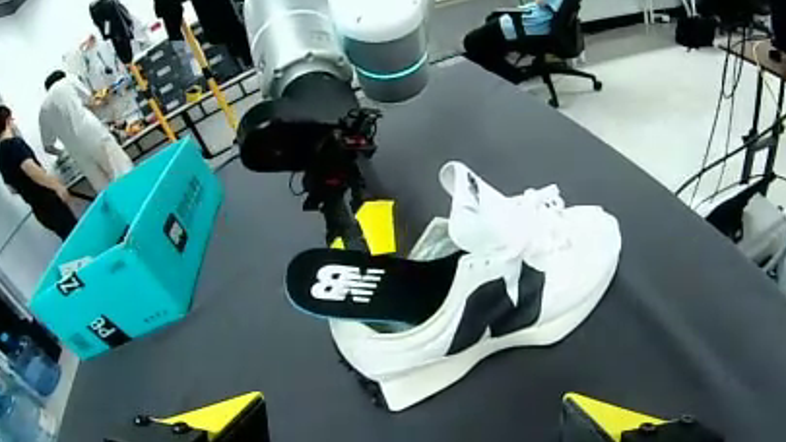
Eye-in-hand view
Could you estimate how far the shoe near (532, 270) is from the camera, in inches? About 13.4 in from the camera.
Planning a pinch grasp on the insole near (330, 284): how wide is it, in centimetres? Maybe 5.0 cm.
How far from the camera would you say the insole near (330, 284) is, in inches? It's about 11.6 in away.
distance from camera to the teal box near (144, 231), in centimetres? Roughly 50.7 cm.
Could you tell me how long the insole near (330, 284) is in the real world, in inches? close to 4.9 in
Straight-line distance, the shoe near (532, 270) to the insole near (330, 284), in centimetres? It comes to 16.9 cm.
